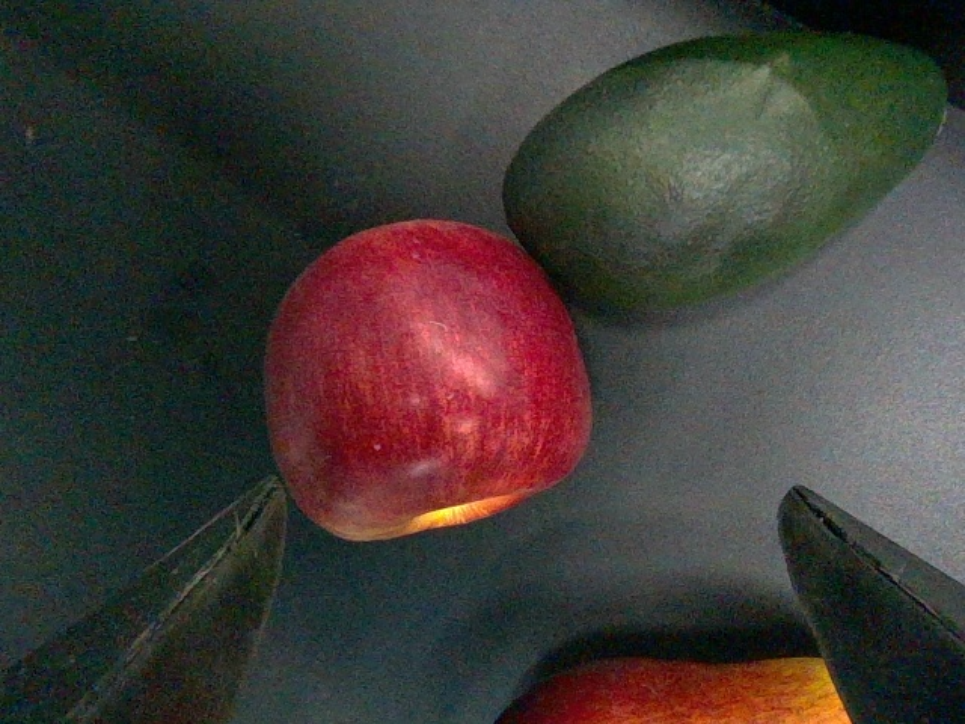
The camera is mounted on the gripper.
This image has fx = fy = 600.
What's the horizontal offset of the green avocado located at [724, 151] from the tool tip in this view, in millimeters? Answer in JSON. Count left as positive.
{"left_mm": -39}
